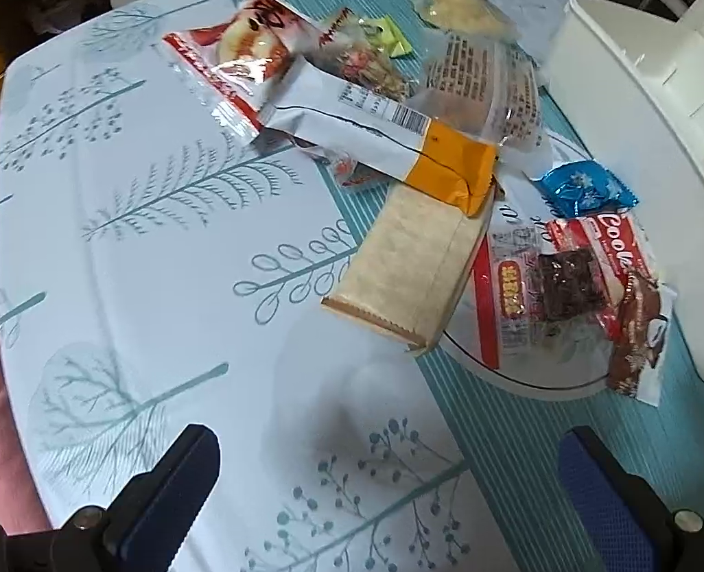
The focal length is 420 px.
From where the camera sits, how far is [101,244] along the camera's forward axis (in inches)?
8.60

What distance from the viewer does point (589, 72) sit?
248 millimetres

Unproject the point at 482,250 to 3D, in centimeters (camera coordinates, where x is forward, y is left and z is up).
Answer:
(23.8, -7.5, 2.1)

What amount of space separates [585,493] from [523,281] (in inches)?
6.15

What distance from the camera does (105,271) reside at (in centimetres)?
21.3

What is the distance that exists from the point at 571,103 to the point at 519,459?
0.27 metres

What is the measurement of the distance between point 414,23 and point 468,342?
28.0 cm

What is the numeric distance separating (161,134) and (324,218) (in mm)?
128

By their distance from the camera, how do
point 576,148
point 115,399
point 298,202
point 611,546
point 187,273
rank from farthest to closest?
1. point 576,148
2. point 298,202
3. point 187,273
4. point 115,399
5. point 611,546

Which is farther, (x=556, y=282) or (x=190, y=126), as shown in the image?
(x=190, y=126)

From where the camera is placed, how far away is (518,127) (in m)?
0.24

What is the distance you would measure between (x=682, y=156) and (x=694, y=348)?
0.14 metres

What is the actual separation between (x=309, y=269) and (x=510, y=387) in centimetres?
12.7

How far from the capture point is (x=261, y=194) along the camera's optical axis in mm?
239

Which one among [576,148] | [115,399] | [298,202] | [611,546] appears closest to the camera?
[611,546]

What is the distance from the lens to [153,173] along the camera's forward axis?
0.24 m

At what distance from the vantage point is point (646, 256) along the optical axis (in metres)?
0.24

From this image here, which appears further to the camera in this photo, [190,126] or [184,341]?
[190,126]

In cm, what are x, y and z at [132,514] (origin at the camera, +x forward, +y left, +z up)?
(6.8, 4.6, -4.5)

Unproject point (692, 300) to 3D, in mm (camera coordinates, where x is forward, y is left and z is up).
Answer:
(222, -233, -6)

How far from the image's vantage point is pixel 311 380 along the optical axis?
0.21 m

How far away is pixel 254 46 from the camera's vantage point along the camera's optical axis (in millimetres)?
211
